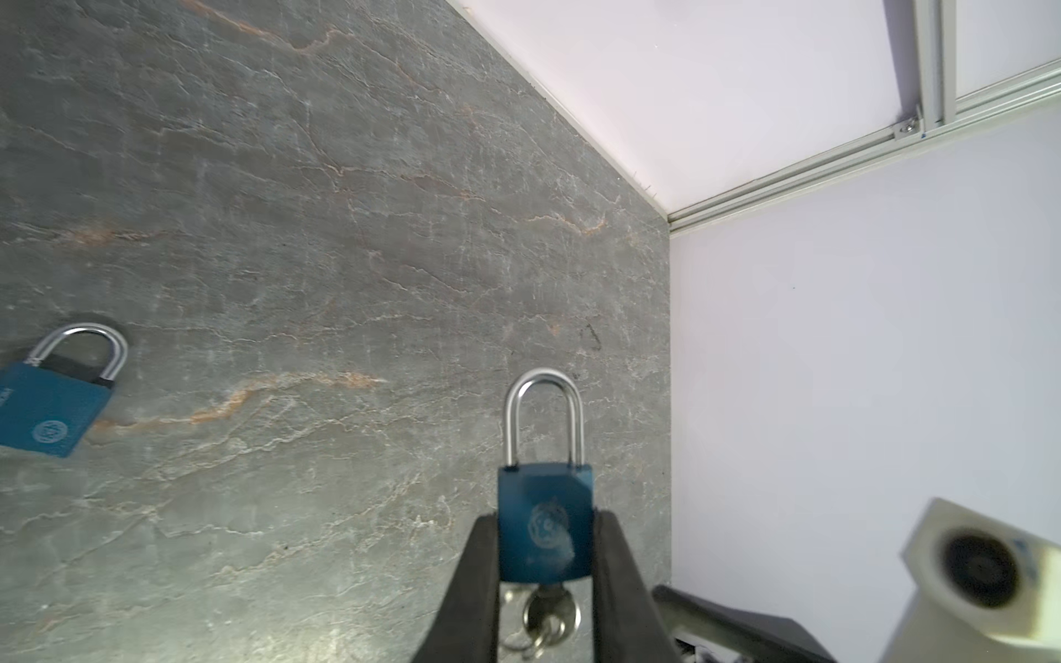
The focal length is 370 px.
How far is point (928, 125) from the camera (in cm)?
52.3
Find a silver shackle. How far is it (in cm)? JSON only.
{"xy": [119, 346], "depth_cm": 21.0}
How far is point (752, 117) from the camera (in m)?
0.575
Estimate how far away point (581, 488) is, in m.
0.090
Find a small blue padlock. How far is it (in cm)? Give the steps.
Position in the image: (543, 491)
Endpoints: (498, 476), (592, 476)
Size in the image = 592 - 498 = 94 px
True size ≈ 2.3 cm
Depth = focal length · true size / size in the image = 370 · 2.3 / 94 = 9.1 cm
